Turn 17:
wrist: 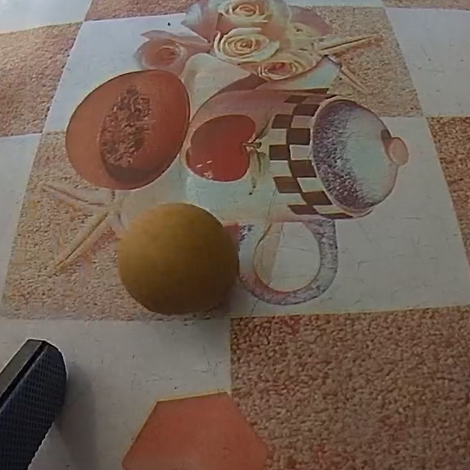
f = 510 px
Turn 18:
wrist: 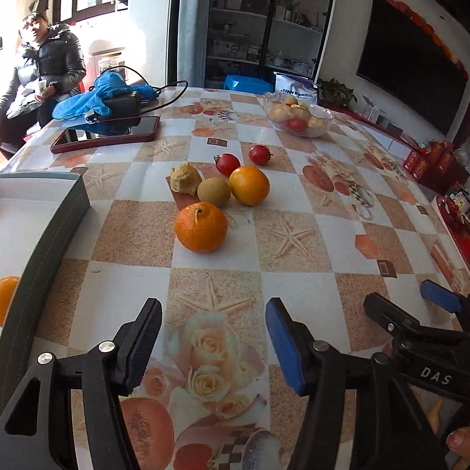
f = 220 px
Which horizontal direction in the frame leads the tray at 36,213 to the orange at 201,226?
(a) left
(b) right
(b)
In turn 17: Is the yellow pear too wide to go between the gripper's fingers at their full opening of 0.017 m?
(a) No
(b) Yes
(b)
